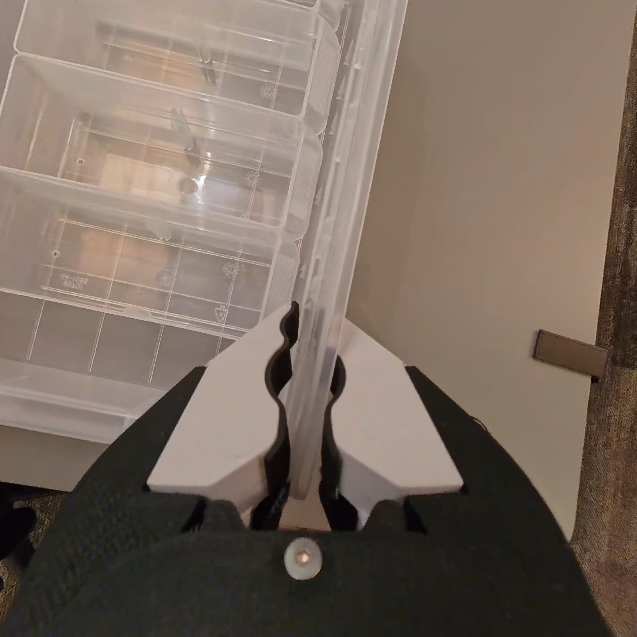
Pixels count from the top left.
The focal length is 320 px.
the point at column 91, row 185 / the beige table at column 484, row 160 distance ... 0.233 m
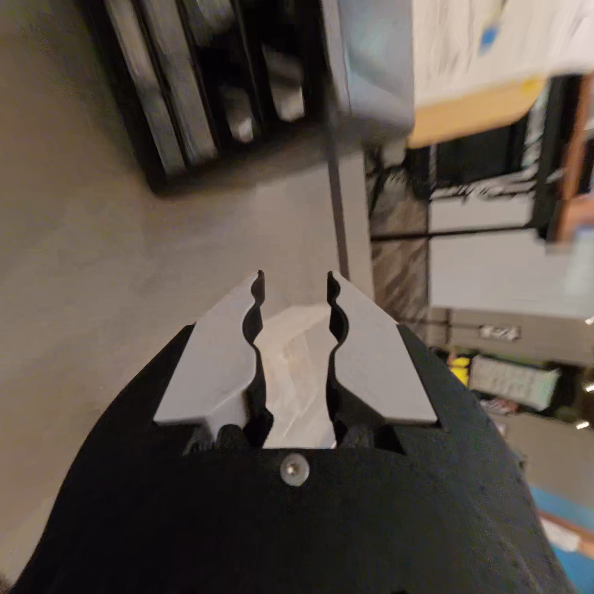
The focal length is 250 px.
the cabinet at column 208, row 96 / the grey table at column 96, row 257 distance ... 0.164 m
